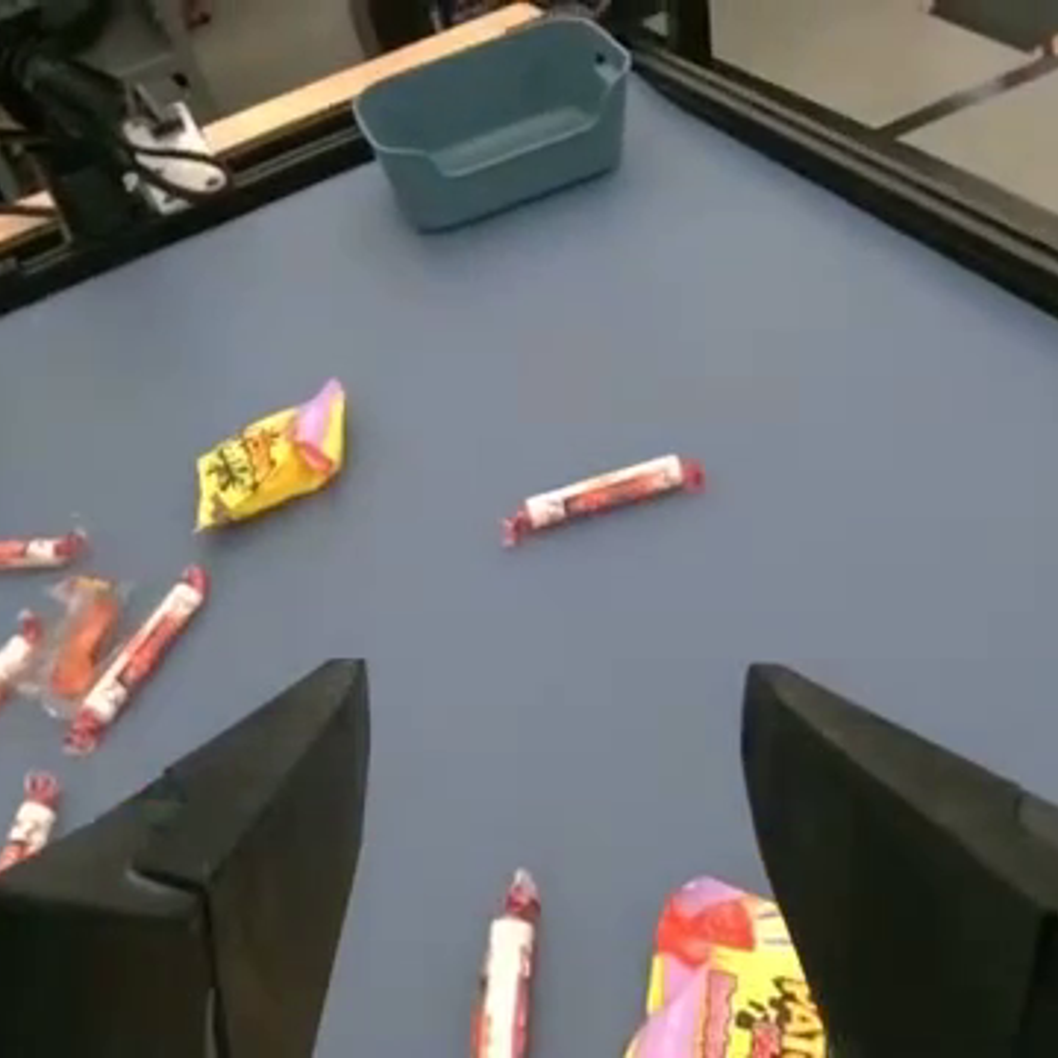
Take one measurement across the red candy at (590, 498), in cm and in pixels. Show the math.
Actual size ≈ 8.0 cm
Endpoints: (505, 525), (699, 466)
Size in the image = √((699 - 505)² + (525 - 466)²) = 203 px
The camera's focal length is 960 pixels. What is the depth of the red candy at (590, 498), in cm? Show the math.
Depth = focal length × actual size / size in the image = 960 × 8.0 / 203 = 37.8 cm
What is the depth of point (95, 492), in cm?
46.0
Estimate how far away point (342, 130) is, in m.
0.653
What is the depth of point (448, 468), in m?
0.417
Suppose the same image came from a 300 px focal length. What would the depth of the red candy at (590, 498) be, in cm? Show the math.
Depth = focal length × actual size / size in the image = 300 × 8.0 / 203 = 11.8 cm
